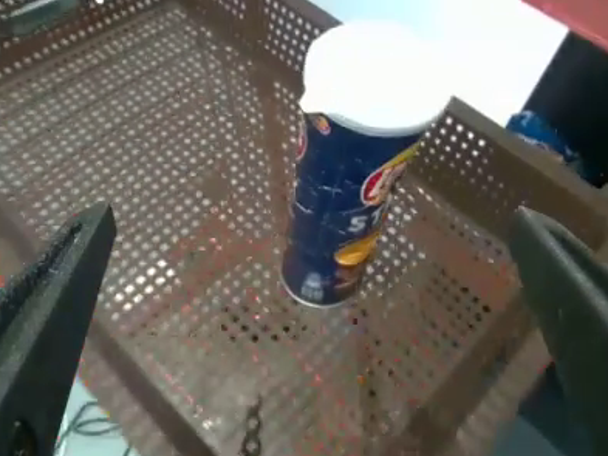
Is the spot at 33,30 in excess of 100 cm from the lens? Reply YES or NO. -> NO
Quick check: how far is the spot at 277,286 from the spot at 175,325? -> approx. 8.8 cm
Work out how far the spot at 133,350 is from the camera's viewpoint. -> approx. 36.9 cm
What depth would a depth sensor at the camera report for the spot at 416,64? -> approx. 25.1 cm
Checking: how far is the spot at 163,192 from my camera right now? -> approx. 45.0 cm
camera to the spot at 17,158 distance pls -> approx. 45.0 cm
